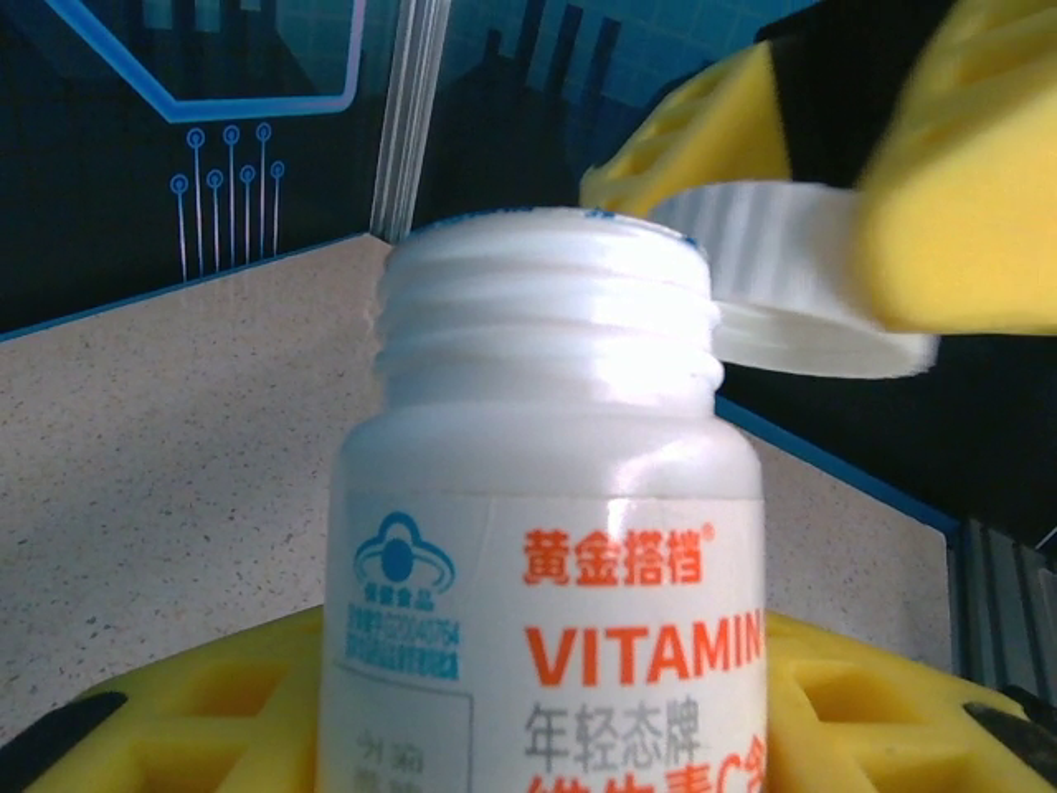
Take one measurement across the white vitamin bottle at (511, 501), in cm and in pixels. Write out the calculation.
True size ≈ 3.7 cm
Edge pixels: (332, 501), (760, 501)
Size in pixels = 760 − 332 = 428 px
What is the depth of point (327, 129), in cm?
68.7
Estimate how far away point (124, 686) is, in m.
0.063
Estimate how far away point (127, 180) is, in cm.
53.1
